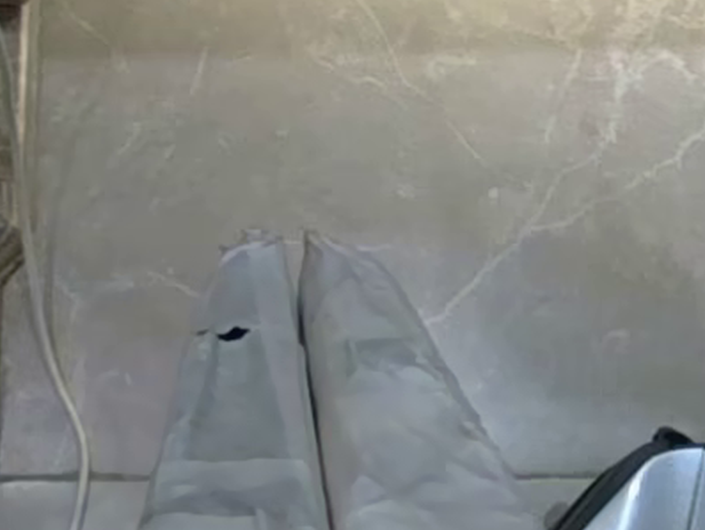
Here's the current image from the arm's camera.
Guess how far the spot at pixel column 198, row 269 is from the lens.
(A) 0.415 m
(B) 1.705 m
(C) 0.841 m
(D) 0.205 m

C

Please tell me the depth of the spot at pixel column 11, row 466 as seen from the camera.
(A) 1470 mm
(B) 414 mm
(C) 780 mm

C

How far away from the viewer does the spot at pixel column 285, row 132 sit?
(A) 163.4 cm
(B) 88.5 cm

B

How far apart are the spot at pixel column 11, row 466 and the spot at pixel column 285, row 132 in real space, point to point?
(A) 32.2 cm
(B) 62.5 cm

A

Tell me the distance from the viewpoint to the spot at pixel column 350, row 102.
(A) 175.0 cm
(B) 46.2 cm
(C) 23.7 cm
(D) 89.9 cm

D

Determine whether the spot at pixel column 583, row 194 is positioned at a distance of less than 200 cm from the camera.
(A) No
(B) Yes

B

